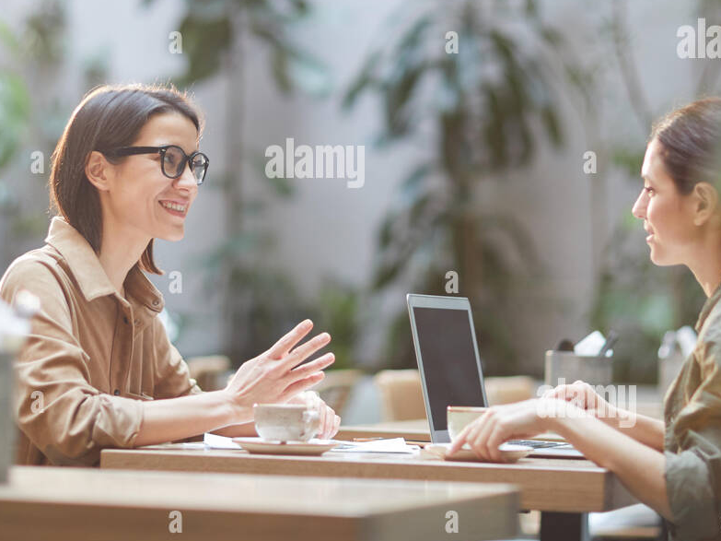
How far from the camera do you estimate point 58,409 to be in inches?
75.6

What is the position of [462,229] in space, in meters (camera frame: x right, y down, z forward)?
(0.51, -0.21, 6.50)

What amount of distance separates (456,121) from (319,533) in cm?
529

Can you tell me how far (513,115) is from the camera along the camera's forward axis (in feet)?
21.0

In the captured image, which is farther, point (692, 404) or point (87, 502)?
point (692, 404)

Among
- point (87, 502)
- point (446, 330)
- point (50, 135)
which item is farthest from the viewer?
point (50, 135)

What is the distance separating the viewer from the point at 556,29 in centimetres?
689

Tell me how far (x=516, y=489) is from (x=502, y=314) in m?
5.27

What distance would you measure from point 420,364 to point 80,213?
26.0 inches

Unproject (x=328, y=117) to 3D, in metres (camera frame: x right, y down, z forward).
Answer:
(-0.19, -0.89, 7.55)

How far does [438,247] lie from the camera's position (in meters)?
6.55

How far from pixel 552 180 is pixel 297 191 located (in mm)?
1523

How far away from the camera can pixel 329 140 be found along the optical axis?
7.56 meters

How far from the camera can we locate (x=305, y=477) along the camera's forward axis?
5.57 ft

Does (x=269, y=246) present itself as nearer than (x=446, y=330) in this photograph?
No

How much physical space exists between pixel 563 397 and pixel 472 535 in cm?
83

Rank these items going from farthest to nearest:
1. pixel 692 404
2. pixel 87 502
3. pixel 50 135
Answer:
pixel 50 135 > pixel 692 404 > pixel 87 502

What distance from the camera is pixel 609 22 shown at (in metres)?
6.38

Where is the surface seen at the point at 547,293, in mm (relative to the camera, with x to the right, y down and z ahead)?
(985, 120, 6901)

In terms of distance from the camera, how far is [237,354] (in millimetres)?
7235

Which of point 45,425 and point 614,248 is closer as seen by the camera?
point 45,425

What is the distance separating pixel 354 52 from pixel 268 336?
1720 mm

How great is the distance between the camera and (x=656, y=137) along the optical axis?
2.14m
